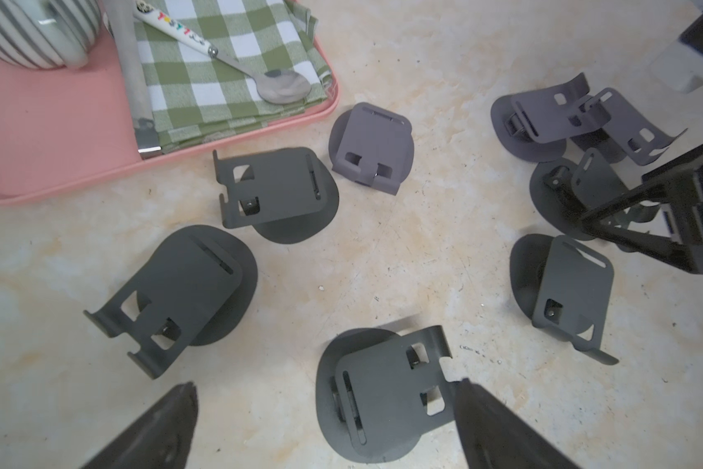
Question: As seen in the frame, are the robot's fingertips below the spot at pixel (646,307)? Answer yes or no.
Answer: Yes.

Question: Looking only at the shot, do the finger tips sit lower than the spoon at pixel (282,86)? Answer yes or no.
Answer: Yes.

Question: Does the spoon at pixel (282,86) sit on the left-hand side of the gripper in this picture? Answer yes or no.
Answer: Yes.

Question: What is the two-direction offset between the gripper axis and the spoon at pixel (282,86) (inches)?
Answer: Left: 1.3in and up: 3.4in.

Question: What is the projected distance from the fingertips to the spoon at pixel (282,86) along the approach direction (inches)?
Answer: Approx. 8.4in.

